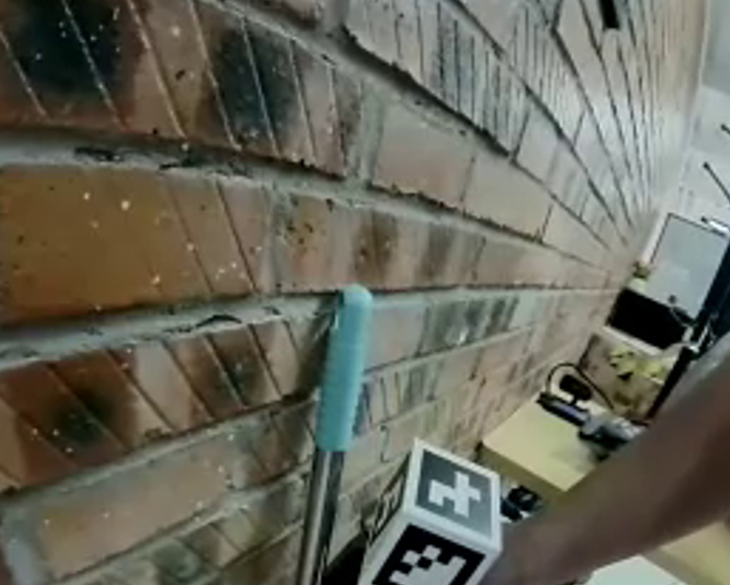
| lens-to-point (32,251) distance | 0.113 metres |
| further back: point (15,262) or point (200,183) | point (200,183) |
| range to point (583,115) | 0.527 metres |
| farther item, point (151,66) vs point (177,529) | point (177,529) |
